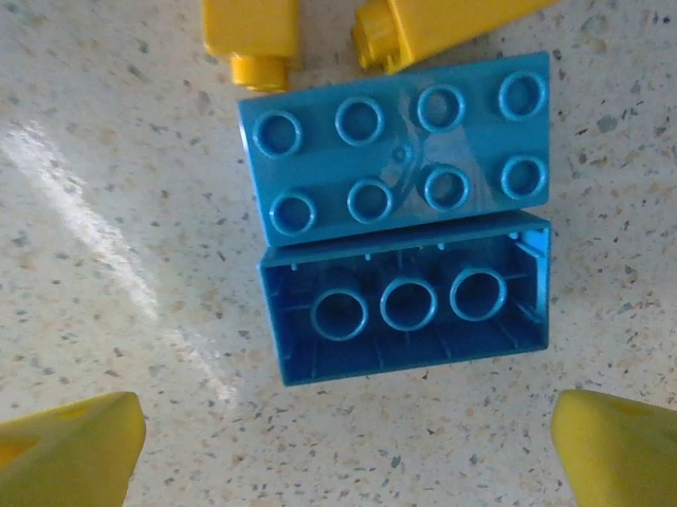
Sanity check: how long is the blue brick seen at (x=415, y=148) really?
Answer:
Approximately 6.2 centimetres.
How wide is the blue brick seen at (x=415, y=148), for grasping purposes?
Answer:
That'd be about 3.0 centimetres.
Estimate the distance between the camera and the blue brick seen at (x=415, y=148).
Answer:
Roughly 8.4 centimetres from the viewpoint.
